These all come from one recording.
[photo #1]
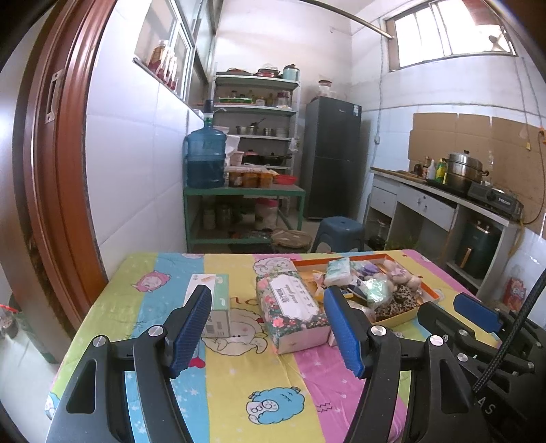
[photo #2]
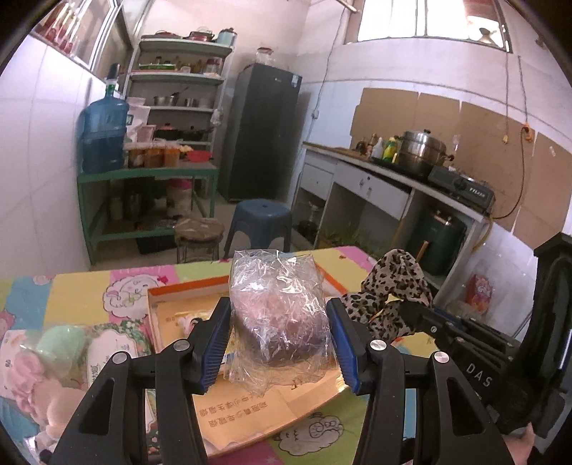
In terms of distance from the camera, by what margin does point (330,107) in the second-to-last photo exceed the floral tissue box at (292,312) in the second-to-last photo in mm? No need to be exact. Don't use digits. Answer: one thousand six hundred ninety-seven millimetres
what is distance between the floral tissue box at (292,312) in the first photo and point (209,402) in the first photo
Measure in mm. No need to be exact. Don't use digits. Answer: one hundred seventy-seven millimetres
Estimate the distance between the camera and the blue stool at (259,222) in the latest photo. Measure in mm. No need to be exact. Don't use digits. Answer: one thousand ninety-two millimetres
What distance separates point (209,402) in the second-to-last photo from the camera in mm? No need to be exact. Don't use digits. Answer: one hundred ninety-two millimetres
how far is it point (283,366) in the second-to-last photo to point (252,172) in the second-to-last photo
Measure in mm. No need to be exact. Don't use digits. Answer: one thousand two hundred forty-nine millimetres
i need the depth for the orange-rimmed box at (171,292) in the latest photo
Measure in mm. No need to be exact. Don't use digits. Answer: two hundred eighty-four millimetres
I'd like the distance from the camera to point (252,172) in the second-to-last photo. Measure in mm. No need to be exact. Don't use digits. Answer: one thousand three hundred fifty millimetres
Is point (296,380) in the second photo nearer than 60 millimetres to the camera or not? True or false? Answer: false
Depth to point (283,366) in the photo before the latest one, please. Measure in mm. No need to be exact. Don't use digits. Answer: two hundred fifty-nine millimetres
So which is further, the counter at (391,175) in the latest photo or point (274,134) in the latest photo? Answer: point (274,134) in the latest photo
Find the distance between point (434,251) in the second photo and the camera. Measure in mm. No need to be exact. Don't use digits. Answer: eight hundred sixty-three millimetres
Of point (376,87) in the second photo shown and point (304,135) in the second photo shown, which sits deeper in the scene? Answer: point (304,135) in the second photo shown
